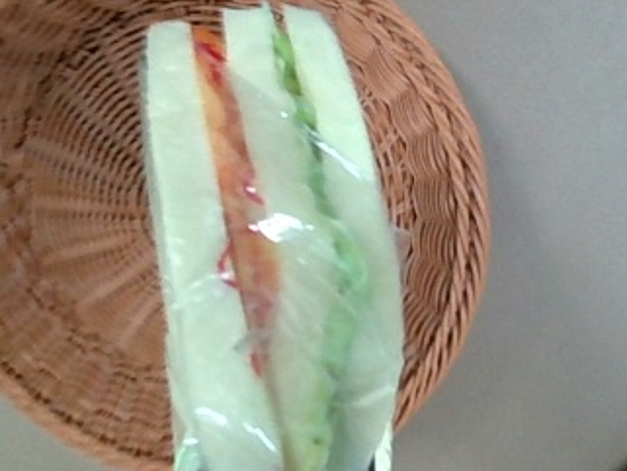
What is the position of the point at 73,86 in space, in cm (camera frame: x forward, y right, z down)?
(40.3, -12.6, -7.9)

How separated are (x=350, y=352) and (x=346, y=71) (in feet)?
0.191

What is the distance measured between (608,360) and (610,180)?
10.3 centimetres

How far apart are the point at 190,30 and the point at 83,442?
0.316 meters

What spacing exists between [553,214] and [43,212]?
27.8 centimetres

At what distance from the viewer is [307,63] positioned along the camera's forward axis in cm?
15.3

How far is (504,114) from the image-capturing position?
380mm

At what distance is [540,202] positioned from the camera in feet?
1.285

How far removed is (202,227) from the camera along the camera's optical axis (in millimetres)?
139

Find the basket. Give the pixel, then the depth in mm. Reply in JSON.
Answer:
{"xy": [41, 237], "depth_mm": 433}

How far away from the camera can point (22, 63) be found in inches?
15.23

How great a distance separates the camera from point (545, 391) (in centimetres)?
42.6

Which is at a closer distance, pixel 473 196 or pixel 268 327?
pixel 268 327

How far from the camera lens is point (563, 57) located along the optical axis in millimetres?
366

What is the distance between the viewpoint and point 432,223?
1.234ft

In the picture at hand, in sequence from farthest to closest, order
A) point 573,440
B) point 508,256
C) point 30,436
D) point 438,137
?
point 30,436 → point 573,440 → point 508,256 → point 438,137

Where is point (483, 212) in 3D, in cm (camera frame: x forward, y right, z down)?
(34.5, 7.8, -1.1)

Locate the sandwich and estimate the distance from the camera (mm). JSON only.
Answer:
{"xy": [270, 317], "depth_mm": 134}

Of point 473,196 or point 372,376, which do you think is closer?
point 372,376
